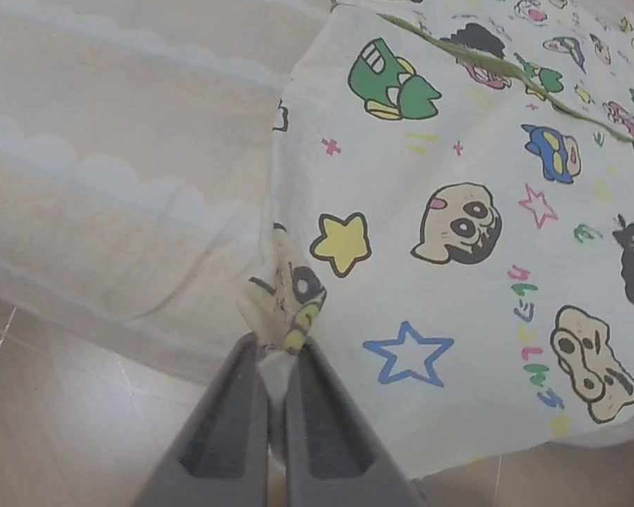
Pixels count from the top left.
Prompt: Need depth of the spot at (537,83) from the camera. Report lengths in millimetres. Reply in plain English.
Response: Roughly 191mm from the viewpoint.

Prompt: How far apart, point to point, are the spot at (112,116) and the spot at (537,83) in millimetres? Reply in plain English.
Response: That's roughly 240mm.

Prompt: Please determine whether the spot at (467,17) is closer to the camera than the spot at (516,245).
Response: no

